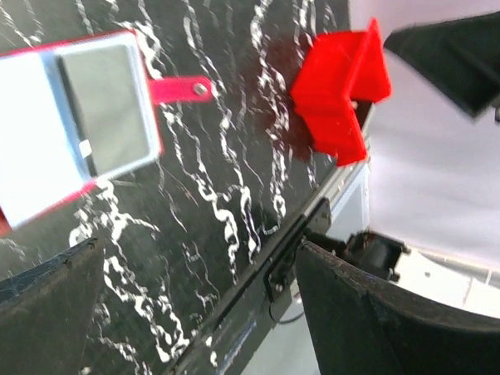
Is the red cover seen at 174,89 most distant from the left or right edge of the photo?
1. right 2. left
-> 1
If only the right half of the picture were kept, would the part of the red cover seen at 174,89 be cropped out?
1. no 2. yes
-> 2
